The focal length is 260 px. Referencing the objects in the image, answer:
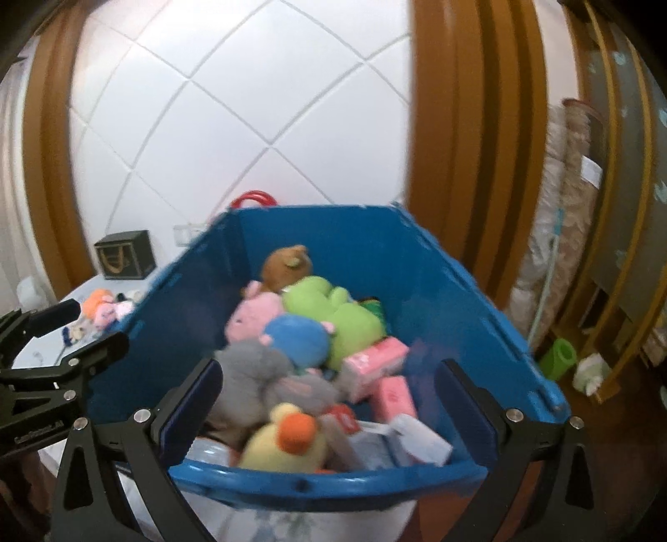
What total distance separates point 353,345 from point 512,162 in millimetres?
719

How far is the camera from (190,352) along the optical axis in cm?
31.9

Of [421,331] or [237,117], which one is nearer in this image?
[421,331]

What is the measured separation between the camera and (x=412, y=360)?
1.327 ft

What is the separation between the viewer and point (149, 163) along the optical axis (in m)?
0.71

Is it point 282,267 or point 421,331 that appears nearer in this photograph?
point 421,331

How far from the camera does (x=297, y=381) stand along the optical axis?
0.960 ft

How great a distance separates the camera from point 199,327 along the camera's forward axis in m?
0.36

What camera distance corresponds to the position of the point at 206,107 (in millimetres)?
632

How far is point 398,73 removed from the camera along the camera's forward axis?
581 mm

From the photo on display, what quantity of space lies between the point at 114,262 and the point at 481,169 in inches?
54.34

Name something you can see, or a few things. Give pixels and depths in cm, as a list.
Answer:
- pink pig (254,313): 41.7 cm
- brown bear (288,263): 49.9 cm
- grey plush (254,367): 28.7 cm
- green plush (334,309): 47.3 cm
- yellow duck (288,438): 21.2 cm
- blue plastic bin (471,300): 25.9 cm

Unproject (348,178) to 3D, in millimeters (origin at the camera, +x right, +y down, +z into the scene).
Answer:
(63, -341, 776)

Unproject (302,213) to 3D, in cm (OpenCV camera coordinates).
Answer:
(-6.2, -16.5, 57.8)

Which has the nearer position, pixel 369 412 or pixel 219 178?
pixel 369 412

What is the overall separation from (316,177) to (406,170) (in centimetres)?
29.6

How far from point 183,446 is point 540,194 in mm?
1023

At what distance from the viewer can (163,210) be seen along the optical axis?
81.4cm
